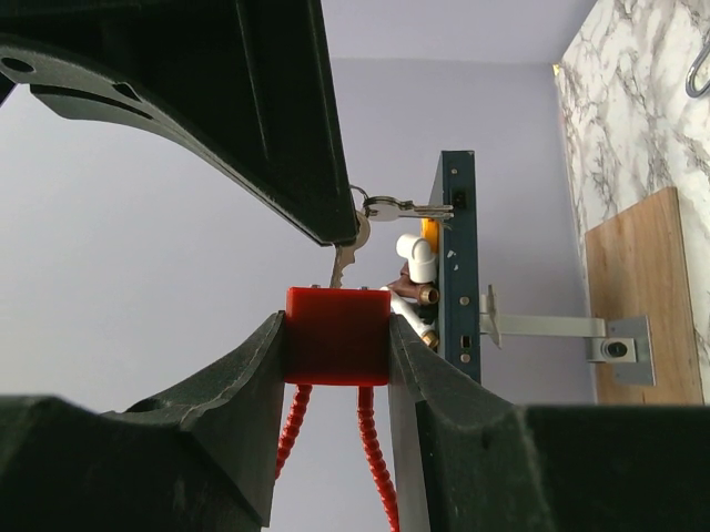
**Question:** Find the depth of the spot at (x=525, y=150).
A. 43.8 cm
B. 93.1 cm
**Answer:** B

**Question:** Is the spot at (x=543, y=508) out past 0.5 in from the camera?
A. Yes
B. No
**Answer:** A

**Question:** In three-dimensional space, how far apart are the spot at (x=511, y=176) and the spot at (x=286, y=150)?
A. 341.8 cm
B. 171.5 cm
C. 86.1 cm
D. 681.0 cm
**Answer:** C

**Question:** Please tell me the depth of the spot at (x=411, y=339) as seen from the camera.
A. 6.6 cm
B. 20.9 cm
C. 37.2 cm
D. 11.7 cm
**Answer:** D

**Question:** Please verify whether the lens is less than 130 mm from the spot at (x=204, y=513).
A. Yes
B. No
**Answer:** A

